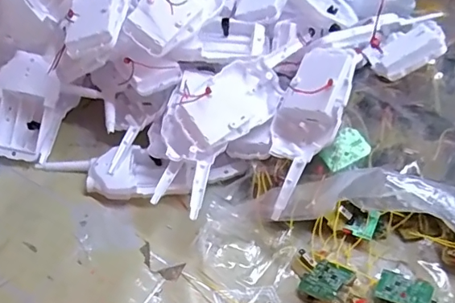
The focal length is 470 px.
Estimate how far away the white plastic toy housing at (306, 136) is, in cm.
43.6
